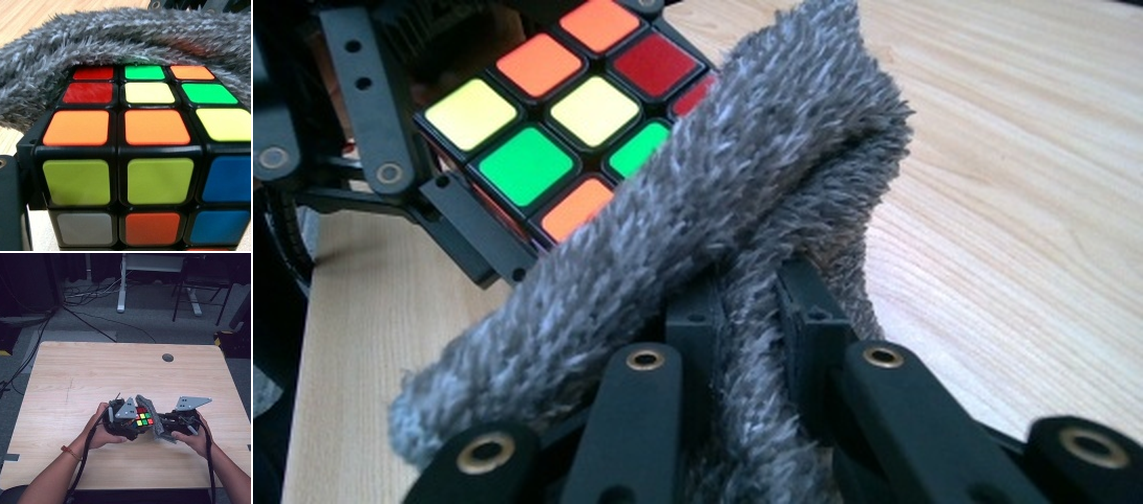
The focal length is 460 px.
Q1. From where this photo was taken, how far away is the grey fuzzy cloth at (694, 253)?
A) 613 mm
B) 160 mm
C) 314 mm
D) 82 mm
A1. D

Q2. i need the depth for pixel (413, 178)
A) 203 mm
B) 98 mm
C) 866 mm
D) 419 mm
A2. B

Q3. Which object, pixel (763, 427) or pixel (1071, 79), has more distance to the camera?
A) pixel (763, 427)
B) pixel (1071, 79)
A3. B

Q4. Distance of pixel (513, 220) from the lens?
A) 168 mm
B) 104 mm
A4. B

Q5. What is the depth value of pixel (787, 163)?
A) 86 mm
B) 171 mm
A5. A

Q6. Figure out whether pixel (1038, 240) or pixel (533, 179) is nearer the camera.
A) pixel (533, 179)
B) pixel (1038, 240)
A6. A

